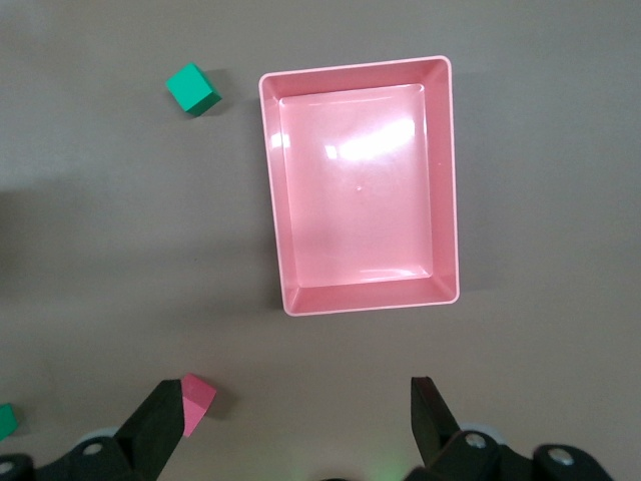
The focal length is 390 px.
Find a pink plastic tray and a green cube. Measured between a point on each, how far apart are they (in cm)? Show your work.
Pink plastic tray: at (359, 135), depth ≈ 58.6 cm
Green cube: at (190, 85), depth ≈ 53.3 cm
Difference in the image plane ≈ 24.4 cm
Depth difference = 58.6 - 53.3 = 5.3 cm
Total distance = √(difference in the image plane² + depth difference²) = √(24.4² + 5.3²) = 25.0 cm
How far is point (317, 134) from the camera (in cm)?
58.8
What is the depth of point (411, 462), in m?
0.688
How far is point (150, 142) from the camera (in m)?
0.595
